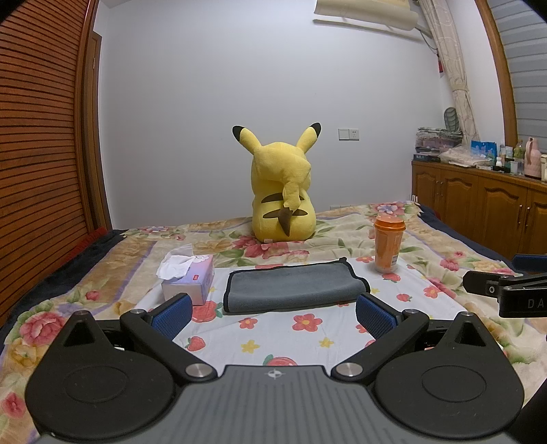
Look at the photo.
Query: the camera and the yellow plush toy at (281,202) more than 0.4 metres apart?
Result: Yes.
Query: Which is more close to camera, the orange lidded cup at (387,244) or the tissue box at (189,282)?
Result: The nearer to the camera, of the orange lidded cup at (387,244) and the tissue box at (189,282), is the tissue box.
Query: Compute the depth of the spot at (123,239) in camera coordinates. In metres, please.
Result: The spot at (123,239) appears at a camera distance of 0.888 metres.
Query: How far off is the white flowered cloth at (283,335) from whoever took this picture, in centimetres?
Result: The camera sees the white flowered cloth at (283,335) at a depth of 41.1 centimetres.
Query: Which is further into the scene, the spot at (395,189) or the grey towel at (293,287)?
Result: Measured from the camera, the farther of the spot at (395,189) and the grey towel at (293,287) is the spot at (395,189).
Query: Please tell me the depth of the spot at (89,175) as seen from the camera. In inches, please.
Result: The spot at (89,175) sits 31.3 inches from the camera.
